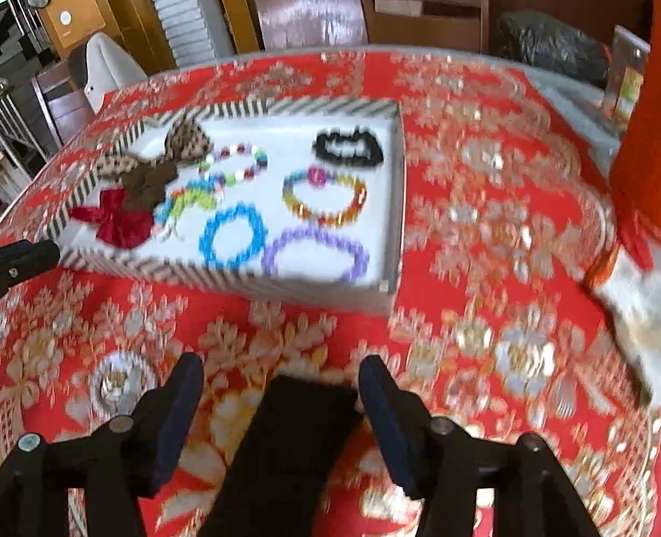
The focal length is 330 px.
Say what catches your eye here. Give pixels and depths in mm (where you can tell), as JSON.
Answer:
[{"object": "brown dotted bow", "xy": [156, 166], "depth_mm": 306}, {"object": "striped-edged white tray", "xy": [392, 209]}, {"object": "red bow", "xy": [116, 223], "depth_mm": 254}, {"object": "crumpled white cloth", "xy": [653, 327]}, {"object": "black pouch", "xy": [282, 472], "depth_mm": 133}]

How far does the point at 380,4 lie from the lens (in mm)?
724

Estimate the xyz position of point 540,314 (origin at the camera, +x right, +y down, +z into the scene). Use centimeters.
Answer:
(15.0, 3.1, 19.7)

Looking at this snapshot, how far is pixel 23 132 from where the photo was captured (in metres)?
1.394

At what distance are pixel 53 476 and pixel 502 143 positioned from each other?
0.424 metres

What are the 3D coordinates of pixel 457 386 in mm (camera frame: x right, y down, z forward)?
(77, 68, 175)

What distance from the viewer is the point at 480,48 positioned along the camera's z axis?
745 mm

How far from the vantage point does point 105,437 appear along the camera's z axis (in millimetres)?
60

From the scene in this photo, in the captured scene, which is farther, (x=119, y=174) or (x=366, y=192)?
(x=119, y=174)

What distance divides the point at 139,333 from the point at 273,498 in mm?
155

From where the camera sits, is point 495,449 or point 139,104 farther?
point 139,104

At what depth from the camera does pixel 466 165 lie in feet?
0.965

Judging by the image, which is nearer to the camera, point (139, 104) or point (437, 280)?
point (437, 280)

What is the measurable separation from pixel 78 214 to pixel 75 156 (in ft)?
0.968

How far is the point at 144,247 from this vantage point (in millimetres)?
258

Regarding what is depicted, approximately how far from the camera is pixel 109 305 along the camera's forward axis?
225 millimetres

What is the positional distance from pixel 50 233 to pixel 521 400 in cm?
42.4

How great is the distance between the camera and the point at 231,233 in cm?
25.7
